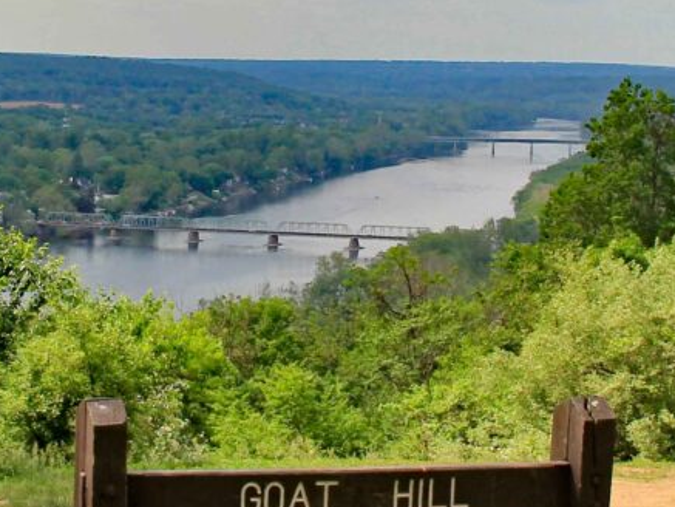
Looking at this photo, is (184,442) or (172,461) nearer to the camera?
(172,461)

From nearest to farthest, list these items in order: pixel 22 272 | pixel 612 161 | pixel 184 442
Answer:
pixel 184 442 → pixel 22 272 → pixel 612 161

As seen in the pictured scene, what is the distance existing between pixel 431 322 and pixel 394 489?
32549 millimetres

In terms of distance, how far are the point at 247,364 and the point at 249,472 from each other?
4272cm

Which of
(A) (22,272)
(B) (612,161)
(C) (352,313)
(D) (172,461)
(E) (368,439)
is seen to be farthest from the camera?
(C) (352,313)

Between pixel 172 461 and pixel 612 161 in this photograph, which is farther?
pixel 612 161

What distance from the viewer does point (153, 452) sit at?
51.0 ft

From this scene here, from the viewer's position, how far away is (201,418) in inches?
1241

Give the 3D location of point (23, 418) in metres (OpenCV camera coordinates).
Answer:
(-4.19, 2.20, 17.80)

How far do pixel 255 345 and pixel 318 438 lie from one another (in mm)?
19315

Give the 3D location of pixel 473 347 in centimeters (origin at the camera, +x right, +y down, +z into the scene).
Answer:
(345, 237, 3356)

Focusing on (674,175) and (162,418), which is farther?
(674,175)

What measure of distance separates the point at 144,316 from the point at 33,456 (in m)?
20.8

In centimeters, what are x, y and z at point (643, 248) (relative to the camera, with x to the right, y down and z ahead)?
(813, -14, 3511)

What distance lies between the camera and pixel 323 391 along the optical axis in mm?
33747

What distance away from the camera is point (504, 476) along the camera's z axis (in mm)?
4449

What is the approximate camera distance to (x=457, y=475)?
439 centimetres

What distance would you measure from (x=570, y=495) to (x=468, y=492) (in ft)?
1.22

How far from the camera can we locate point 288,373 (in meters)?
30.0

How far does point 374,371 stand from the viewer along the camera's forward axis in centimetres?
3738

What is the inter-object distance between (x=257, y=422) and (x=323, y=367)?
20.0 metres

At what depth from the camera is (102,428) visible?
160 inches

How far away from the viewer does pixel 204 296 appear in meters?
79.1
